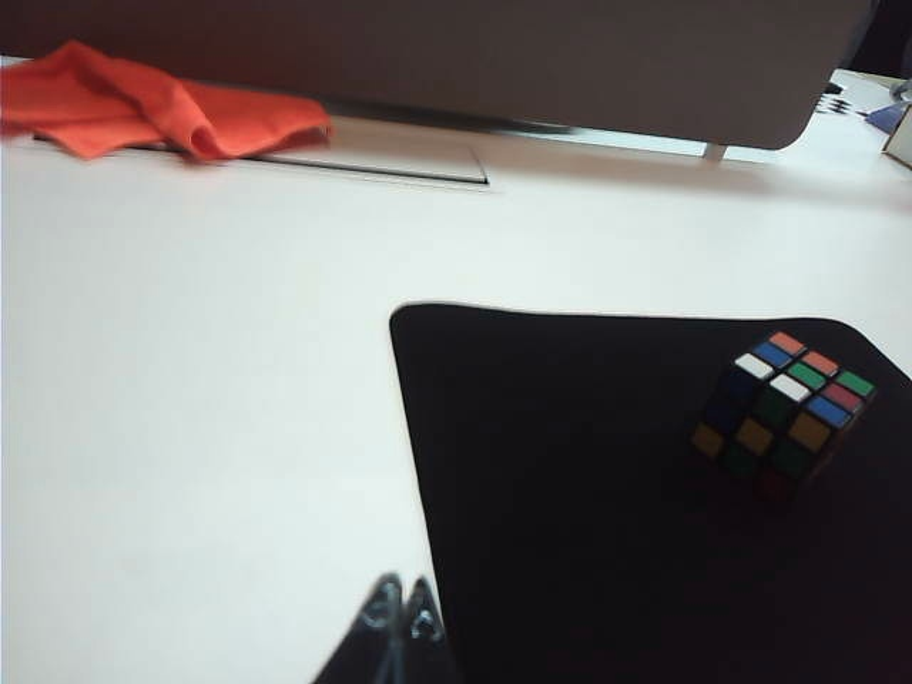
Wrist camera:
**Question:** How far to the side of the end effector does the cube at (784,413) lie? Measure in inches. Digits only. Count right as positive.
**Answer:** +6.3

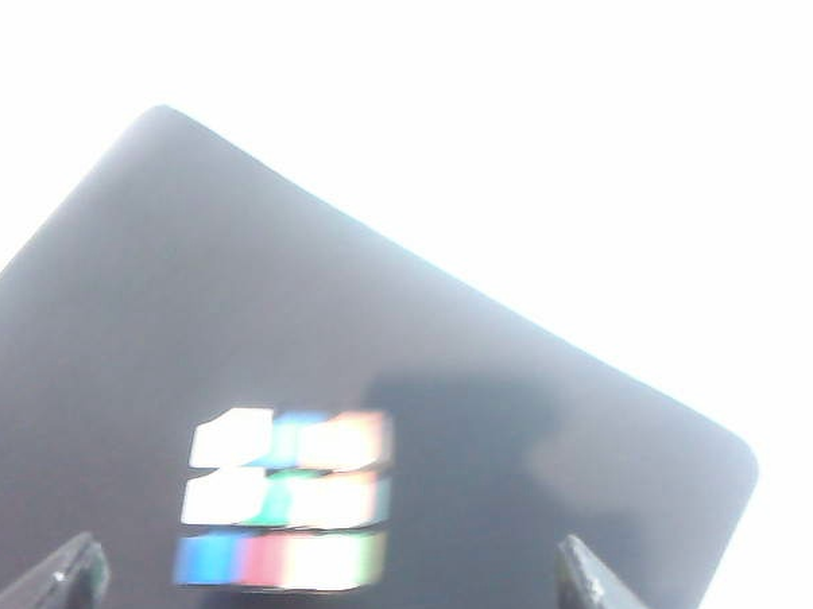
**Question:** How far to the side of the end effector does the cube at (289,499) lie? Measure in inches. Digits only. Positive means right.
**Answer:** -1.1

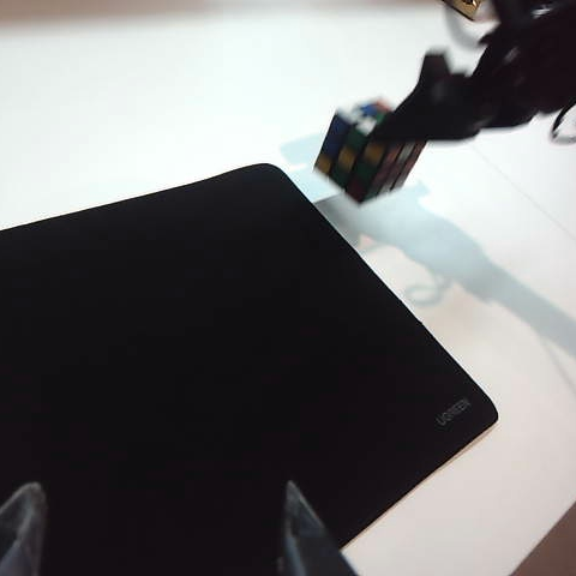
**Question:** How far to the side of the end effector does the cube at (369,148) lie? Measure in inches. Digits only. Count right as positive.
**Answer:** +5.0

